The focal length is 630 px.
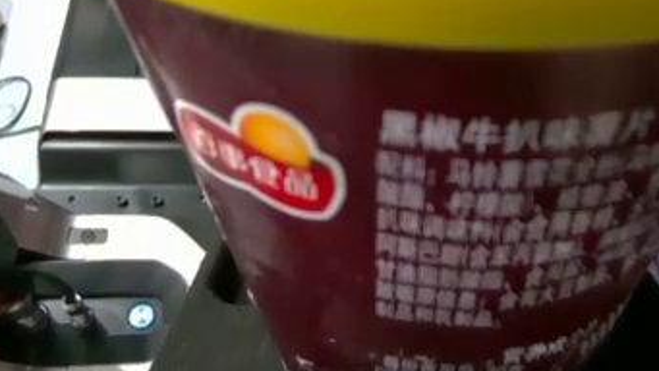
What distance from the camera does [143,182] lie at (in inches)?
20.80

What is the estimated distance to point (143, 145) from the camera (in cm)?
52.0

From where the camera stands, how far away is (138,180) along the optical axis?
52.9 cm

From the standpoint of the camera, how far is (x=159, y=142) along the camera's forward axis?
51.6cm
